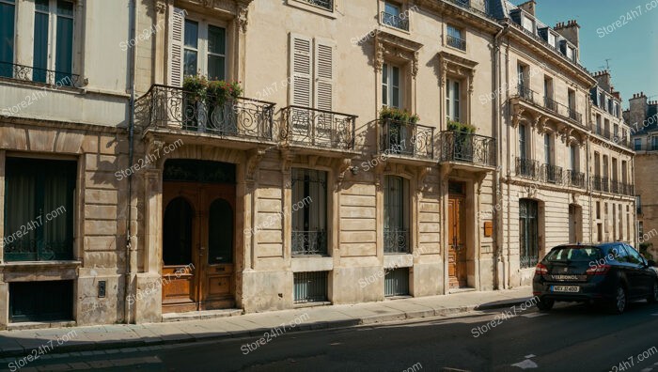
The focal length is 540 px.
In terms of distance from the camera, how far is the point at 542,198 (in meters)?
22.0

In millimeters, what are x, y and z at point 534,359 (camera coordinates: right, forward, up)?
(2984, 7906, -2520)

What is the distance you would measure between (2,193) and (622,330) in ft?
38.5

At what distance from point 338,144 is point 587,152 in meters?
17.9

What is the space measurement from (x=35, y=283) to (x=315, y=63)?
8013 mm

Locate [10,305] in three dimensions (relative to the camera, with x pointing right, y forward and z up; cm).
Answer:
(-576, 984, -217)

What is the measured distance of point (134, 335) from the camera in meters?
9.54

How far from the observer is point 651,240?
43906mm

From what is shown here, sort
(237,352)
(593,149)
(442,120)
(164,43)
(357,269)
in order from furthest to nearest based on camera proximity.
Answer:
(593,149) > (442,120) > (357,269) > (164,43) > (237,352)

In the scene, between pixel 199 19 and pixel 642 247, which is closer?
pixel 199 19

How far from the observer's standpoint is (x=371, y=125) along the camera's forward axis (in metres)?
15.0

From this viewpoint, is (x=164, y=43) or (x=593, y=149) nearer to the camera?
(x=164, y=43)

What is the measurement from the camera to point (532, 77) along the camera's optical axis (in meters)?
21.8

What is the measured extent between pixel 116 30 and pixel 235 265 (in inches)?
220

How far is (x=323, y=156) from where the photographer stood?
1368cm

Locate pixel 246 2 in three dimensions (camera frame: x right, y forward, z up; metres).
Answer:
(-1.88, 12.41, 4.19)

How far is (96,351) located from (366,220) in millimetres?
7825

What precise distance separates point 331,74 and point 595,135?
19.5 metres

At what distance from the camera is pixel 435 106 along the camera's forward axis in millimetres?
16828

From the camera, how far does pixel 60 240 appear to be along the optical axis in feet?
34.4

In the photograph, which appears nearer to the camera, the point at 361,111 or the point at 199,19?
the point at 199,19

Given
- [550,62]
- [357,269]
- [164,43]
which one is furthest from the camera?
[550,62]

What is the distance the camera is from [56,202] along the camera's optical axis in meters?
10.5
